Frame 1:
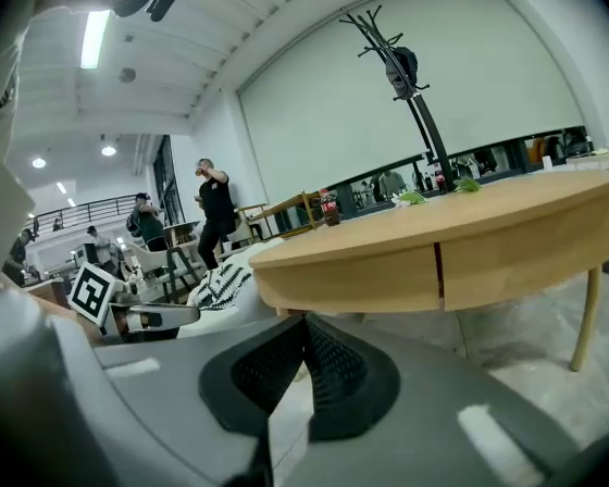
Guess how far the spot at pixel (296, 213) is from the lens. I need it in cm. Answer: The depth is 235.3 centimetres.
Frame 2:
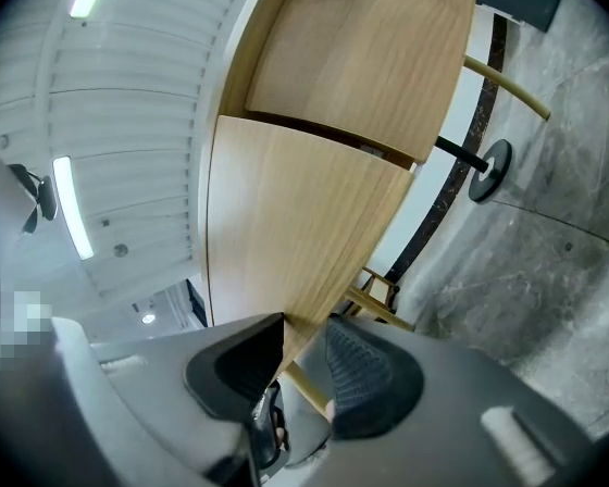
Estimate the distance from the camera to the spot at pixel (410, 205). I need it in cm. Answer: 92.0 centimetres or so.
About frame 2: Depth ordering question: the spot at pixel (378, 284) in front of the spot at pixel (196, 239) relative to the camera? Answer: yes
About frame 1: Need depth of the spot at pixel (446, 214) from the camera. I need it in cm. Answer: Depth: 22.0 centimetres.
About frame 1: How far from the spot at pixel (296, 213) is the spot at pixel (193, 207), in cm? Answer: Just about 210.2 centimetres.
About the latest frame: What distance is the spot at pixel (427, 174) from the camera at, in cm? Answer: I'd say 79.9 centimetres.
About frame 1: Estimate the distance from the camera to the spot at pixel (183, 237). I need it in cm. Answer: Close to 231.3 centimetres.
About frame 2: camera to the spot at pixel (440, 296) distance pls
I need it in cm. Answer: The depth is 46.1 centimetres.
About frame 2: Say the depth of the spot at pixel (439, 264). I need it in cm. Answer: About 57.6 centimetres from the camera.
